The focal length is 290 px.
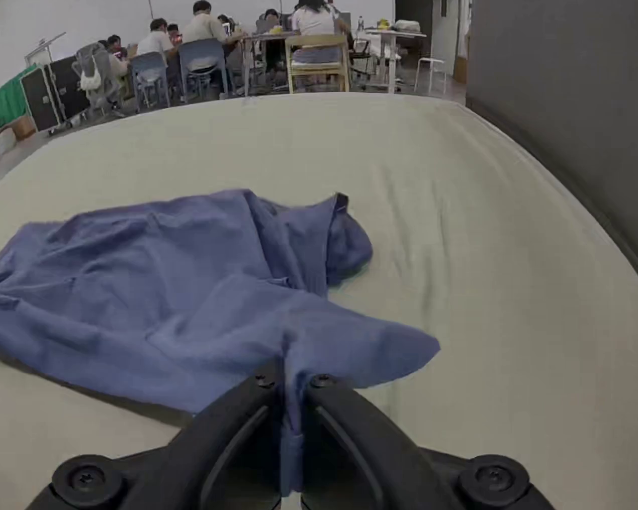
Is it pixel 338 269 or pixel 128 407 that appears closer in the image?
pixel 128 407

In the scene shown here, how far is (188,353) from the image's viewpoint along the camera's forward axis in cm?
17.2

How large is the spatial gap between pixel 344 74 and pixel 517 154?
2210mm

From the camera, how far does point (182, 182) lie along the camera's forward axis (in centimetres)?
48.0

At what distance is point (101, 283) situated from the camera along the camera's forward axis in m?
0.270

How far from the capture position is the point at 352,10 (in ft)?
12.956

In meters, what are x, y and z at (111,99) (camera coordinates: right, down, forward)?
(-2.546, -1.959, 2.581)

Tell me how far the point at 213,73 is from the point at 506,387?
130.74 inches

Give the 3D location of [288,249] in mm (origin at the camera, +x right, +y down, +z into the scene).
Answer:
(-30, -5, 282)

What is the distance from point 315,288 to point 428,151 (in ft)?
1.455

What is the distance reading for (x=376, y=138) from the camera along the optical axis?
0.601m

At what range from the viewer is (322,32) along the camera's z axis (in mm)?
1954

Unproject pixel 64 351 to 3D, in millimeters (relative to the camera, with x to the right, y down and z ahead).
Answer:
(-211, 85, 166)

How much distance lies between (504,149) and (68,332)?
0.850 meters

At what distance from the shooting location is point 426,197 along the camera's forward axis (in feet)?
1.404

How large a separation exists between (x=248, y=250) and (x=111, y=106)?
158.17 inches

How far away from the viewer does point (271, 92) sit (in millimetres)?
3135

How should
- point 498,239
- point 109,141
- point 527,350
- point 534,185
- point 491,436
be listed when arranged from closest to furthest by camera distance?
point 491,436, point 527,350, point 498,239, point 534,185, point 109,141

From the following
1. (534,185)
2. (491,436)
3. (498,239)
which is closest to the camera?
(491,436)

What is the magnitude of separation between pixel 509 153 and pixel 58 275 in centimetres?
90.6

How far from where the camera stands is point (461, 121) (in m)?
0.730

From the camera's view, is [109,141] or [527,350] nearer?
[527,350]

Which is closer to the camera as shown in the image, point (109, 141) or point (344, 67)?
point (109, 141)
